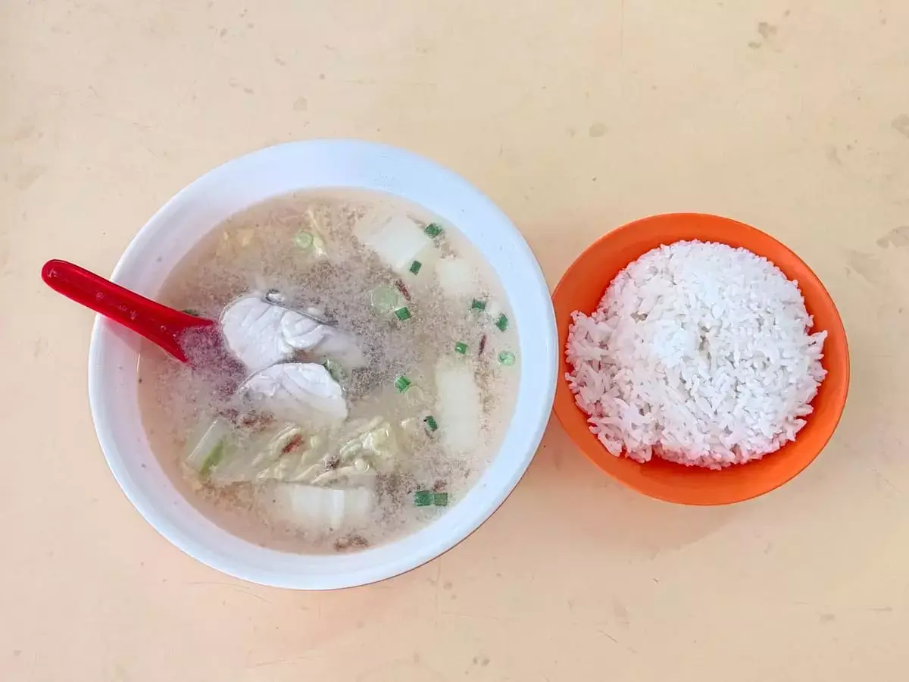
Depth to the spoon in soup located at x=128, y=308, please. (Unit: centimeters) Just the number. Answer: 47.3
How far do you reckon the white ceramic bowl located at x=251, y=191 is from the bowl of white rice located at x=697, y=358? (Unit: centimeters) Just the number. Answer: 20.3
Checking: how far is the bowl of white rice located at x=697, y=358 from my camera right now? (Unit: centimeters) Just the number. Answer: 51.5
